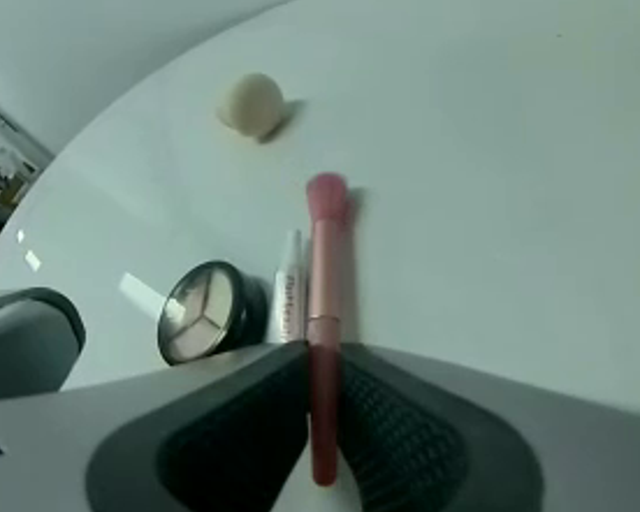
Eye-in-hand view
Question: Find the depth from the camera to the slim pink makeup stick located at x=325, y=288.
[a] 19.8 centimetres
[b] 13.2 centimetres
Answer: [b] 13.2 centimetres

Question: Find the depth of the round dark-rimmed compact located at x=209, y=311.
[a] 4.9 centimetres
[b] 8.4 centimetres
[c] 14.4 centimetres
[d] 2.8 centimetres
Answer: [c] 14.4 centimetres

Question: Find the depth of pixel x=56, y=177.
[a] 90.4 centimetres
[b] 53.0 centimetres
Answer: [b] 53.0 centimetres

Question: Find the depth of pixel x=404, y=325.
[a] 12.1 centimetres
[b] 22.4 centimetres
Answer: [a] 12.1 centimetres

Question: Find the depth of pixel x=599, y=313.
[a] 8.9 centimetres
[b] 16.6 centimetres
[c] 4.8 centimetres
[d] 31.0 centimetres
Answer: [a] 8.9 centimetres

